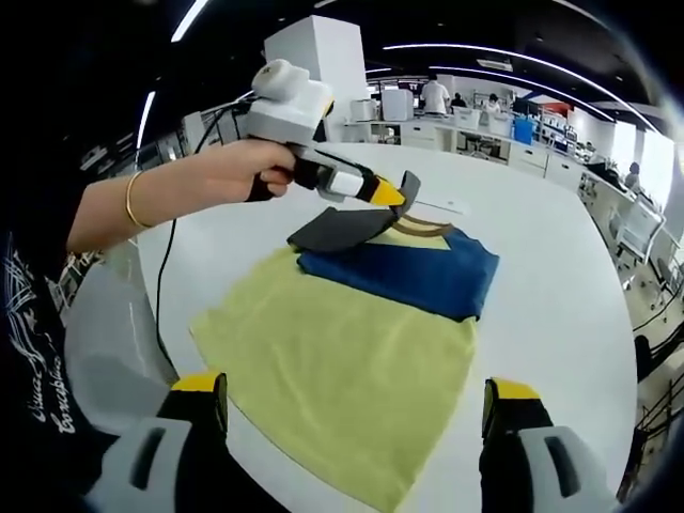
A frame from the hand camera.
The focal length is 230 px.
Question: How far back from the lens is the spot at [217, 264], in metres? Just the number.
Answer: 0.399

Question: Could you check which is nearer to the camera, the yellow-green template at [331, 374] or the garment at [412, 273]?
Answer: yellow-green template

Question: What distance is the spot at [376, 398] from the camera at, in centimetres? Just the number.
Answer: 19.8

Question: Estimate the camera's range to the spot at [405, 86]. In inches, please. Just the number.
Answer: 150.4

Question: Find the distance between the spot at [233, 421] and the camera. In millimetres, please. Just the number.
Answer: 183

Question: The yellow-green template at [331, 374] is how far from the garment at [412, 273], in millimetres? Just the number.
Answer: 180

